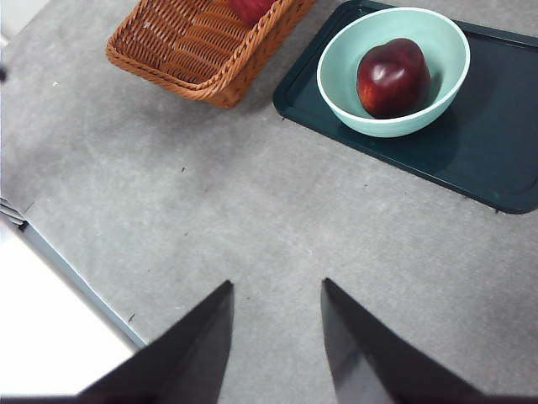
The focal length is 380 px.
State whether the teal bowl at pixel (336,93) appears left or right of the gripper.
right
Does the end effector need a leftward or rightward shift to align with the plum?
right
Determine the left-right offset of the dark tray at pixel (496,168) from the fingertips.
right: 6.9 in
How far forward, along the gripper's axis, is the plum from the tips of the jaws?
roughly 8.7 in
How far ahead of the fingertips is the teal bowl, measured along the gripper's pointing direction?
roughly 9.9 in
